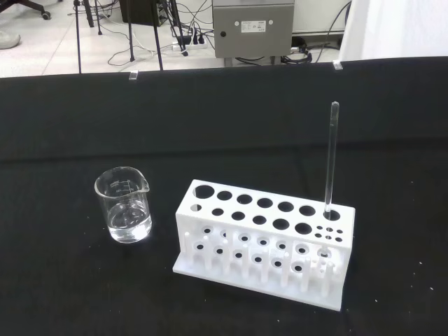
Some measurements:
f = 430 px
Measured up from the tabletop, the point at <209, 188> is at 0.073 meters.
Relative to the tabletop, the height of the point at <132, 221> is 0.043 meters.
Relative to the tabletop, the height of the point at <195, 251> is 0.025 meters.
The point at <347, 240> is 0.088 meters above the tabletop.
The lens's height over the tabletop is 0.499 meters.
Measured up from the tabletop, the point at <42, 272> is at 0.000 meters.
